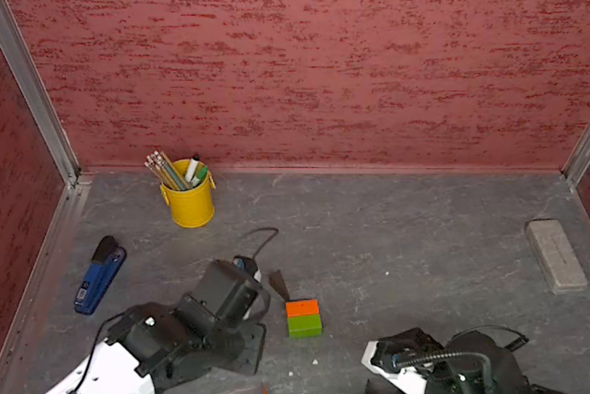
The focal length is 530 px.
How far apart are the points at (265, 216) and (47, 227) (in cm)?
49.8
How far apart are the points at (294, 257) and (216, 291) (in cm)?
51.7
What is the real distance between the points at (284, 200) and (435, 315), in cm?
40.9
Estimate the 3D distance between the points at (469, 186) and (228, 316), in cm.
80.9
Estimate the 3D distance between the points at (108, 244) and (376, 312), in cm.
54.3
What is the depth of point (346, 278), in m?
1.048
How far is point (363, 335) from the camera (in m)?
0.975
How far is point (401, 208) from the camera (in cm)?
116.9
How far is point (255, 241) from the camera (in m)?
1.109
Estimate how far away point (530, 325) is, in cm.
99.1
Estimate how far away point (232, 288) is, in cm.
57.1
